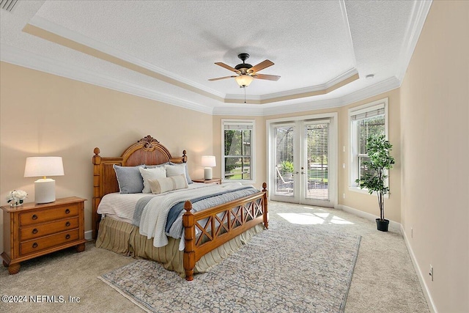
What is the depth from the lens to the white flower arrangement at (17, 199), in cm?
270.3
